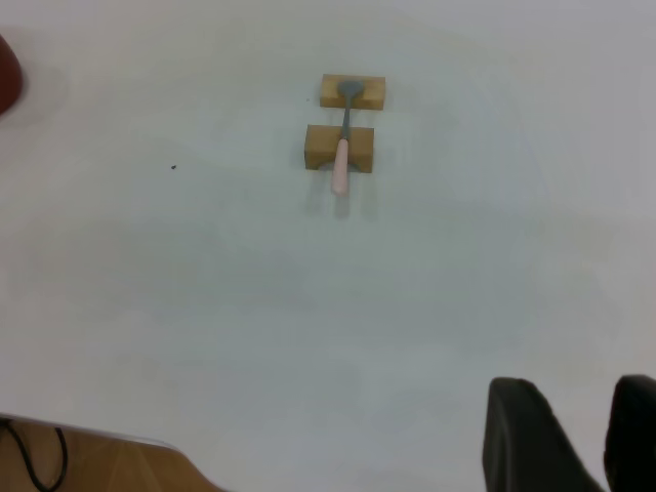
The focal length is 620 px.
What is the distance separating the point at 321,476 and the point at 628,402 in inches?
13.63

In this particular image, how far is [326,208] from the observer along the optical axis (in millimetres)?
547

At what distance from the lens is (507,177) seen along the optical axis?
1.825 feet

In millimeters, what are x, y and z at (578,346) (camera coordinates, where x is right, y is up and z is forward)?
(194, -73, 476)

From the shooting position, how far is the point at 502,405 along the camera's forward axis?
0.361 ft

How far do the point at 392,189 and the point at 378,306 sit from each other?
0.116m

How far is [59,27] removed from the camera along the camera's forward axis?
66.9cm

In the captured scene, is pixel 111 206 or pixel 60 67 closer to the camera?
pixel 111 206

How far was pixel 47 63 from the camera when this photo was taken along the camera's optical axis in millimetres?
644

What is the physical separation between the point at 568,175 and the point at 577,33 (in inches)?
7.18

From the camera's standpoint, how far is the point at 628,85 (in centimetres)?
60.4

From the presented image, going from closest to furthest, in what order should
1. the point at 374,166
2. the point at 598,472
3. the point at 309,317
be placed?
the point at 598,472, the point at 309,317, the point at 374,166

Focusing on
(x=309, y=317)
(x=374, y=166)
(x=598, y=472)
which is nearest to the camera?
(x=598, y=472)

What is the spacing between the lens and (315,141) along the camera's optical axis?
0.555 m

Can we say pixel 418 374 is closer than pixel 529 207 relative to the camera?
Yes

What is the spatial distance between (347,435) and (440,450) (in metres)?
0.066

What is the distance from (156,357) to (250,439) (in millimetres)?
100

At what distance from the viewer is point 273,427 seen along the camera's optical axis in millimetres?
454

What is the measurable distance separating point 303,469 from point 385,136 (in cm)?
30.7

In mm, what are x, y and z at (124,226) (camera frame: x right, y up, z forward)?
(-172, 22, 545)

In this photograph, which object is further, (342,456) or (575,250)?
(575,250)

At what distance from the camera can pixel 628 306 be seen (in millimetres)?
491

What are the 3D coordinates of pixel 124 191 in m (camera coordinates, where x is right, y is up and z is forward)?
(-0.178, 0.054, 0.563)
